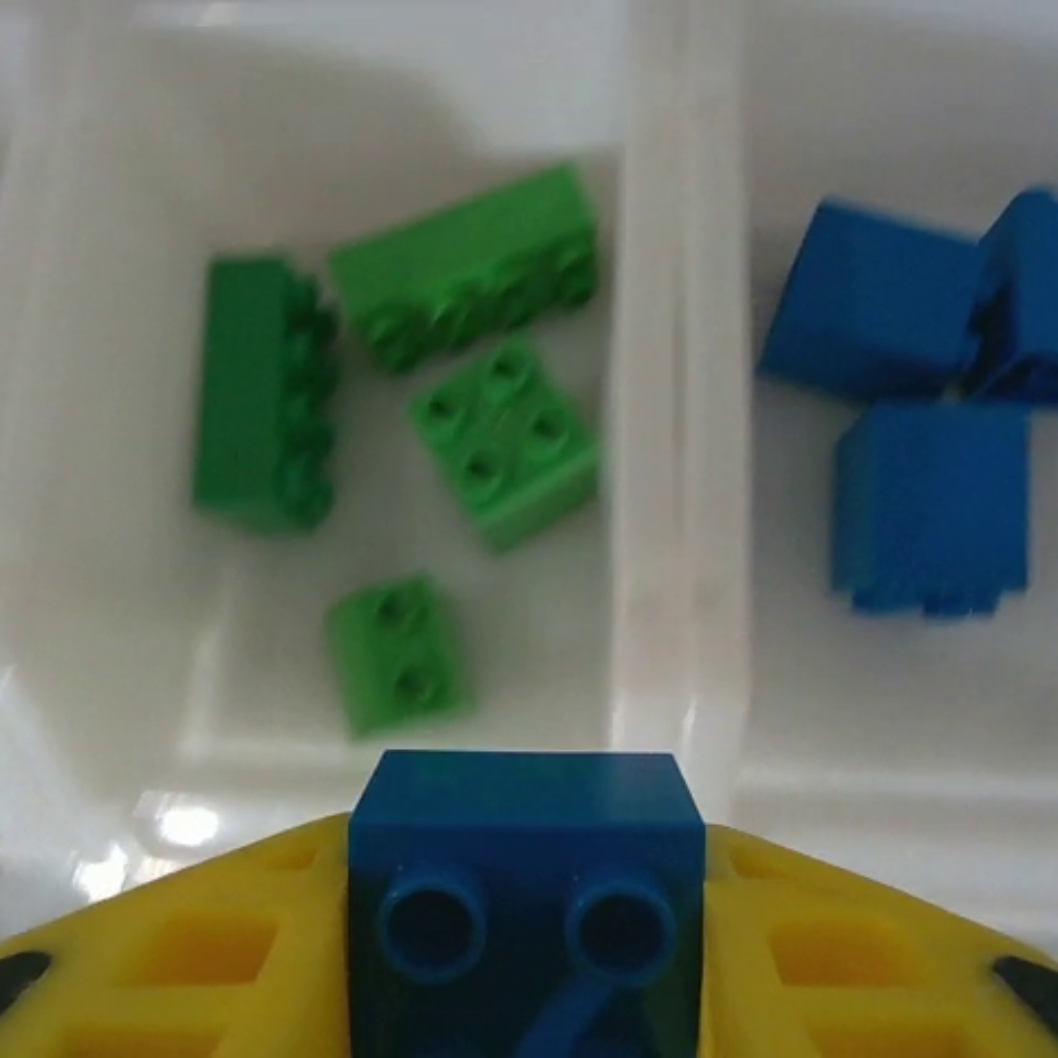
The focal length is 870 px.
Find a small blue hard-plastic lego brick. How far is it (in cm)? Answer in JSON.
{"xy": [876, 309], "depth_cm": 19.1}
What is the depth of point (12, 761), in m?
0.160
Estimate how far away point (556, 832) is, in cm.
7.5
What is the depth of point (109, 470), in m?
0.170
